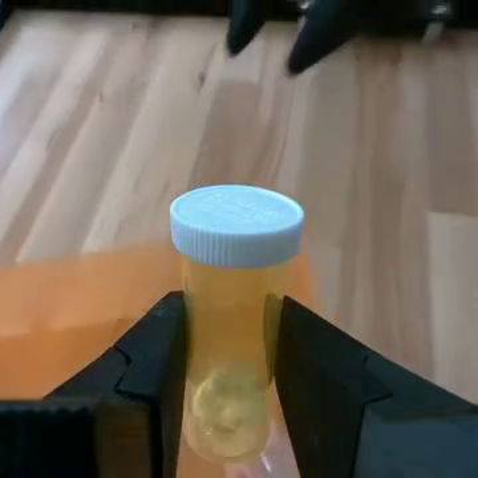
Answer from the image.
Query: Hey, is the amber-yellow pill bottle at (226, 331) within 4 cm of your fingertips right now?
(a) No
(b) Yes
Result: (b)
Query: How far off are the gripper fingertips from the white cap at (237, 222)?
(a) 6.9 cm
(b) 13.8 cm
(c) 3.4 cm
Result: (c)
